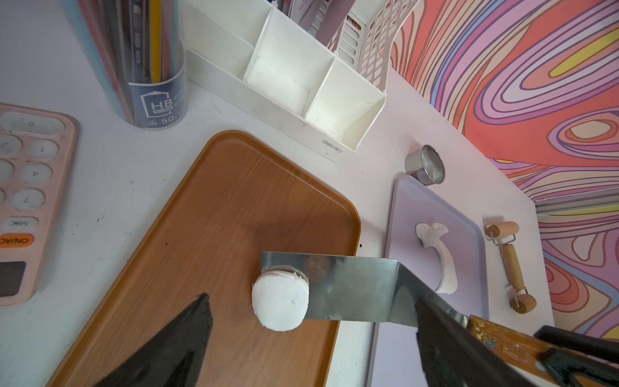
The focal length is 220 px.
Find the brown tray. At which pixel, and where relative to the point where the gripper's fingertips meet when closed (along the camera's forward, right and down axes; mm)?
(217,207), offset (138, -100, -33)

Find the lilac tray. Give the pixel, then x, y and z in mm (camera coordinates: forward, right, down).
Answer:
(418, 207), at (400, 200, 29)

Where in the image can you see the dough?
(447, 270)

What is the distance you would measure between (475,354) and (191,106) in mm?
294

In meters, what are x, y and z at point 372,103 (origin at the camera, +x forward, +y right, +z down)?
(0.293, 0.084, -0.111)

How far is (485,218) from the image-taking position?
0.516m

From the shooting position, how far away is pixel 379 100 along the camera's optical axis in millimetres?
286

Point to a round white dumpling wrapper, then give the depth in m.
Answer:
(280,302), 0.196 m

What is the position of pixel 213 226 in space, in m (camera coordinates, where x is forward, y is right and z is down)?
(0.227, -0.101, 0.035)

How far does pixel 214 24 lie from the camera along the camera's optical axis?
0.222 metres

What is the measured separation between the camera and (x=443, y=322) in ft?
0.255

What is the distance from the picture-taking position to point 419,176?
0.397 meters

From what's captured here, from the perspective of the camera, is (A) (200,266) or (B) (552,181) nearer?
(A) (200,266)

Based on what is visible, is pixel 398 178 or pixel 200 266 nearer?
pixel 200 266

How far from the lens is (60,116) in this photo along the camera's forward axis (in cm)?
18.5

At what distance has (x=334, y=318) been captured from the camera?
0.661 feet

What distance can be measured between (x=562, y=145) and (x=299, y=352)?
0.767m

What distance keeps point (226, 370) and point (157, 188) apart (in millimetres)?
175

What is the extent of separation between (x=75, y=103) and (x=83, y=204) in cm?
8.9

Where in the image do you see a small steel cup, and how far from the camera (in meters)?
[425, 164], 0.389 meters

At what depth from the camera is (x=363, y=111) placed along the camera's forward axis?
309mm

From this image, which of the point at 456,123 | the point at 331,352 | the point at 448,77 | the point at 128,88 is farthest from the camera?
the point at 456,123
